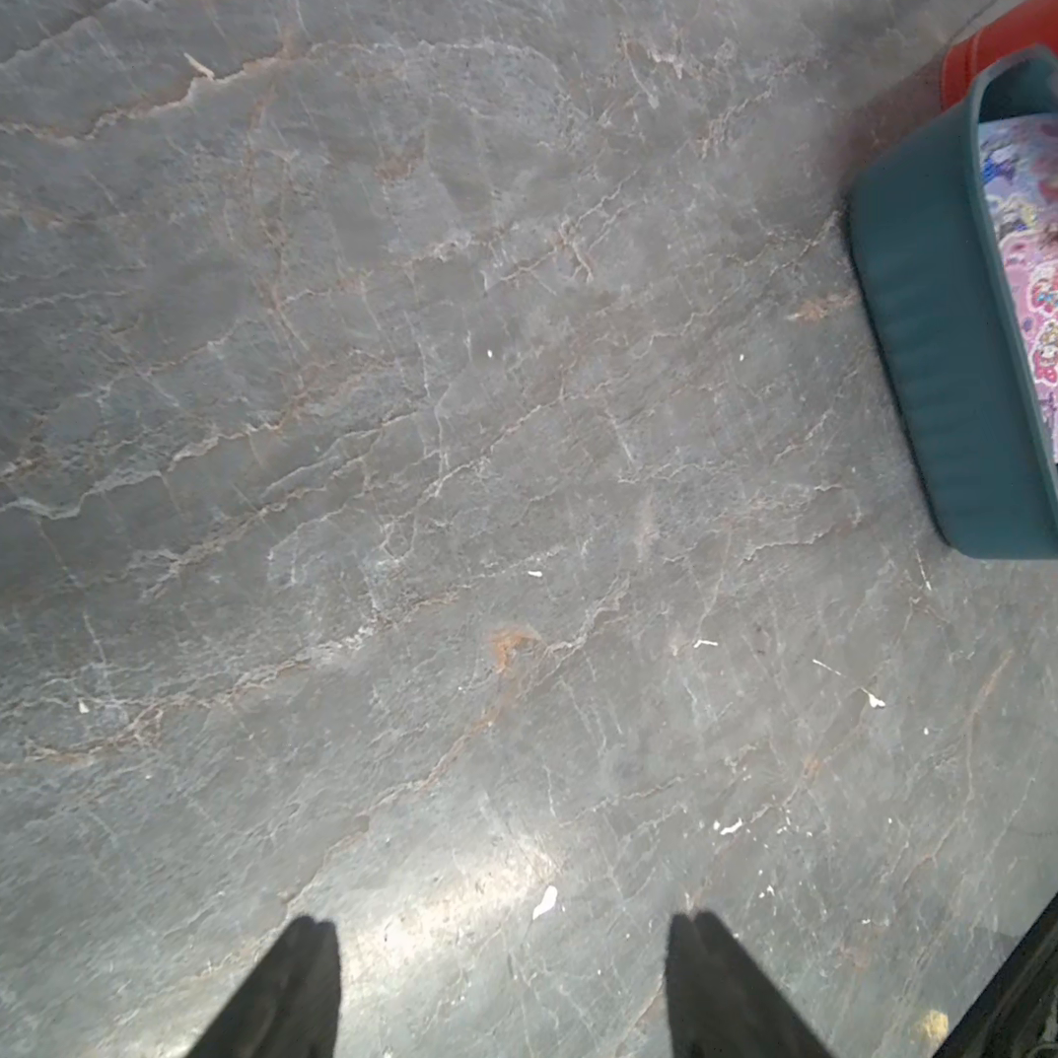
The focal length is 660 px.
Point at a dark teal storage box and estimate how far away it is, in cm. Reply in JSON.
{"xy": [1016, 505], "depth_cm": 34.1}
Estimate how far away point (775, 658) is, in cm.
30.2
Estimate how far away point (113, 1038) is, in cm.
15.6
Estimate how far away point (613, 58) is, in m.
0.265
